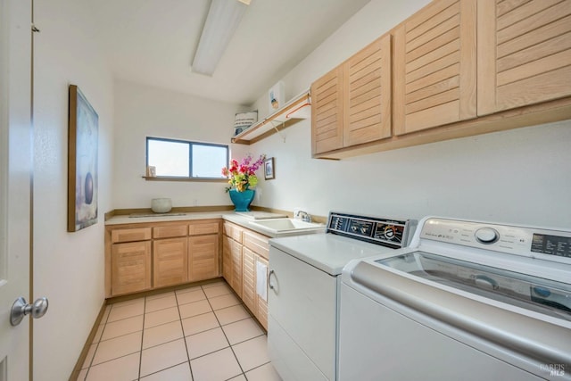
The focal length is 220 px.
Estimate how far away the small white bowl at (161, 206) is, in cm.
301.0
